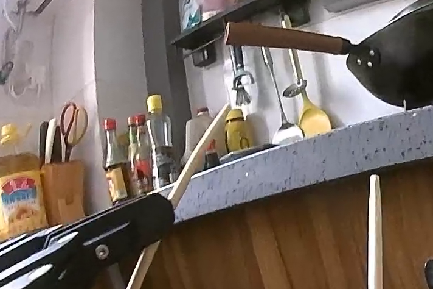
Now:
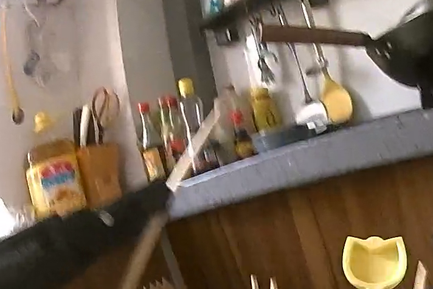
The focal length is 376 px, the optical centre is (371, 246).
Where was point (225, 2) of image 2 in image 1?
[203, 18]
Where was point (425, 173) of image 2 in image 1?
[411, 188]
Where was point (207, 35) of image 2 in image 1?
[184, 55]
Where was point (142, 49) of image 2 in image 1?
[115, 65]
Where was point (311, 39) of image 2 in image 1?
[287, 43]
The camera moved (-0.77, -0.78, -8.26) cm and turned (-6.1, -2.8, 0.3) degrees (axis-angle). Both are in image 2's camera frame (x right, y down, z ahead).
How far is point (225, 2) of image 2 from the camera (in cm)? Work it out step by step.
In image 1: (203, 18)
Lens distortion: too large to triangulate
Depth by eye ≈ 82.9 cm
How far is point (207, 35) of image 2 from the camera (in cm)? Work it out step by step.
In image 1: (184, 55)
Lens distortion: too large to triangulate
Depth by eye ≈ 97.0 cm
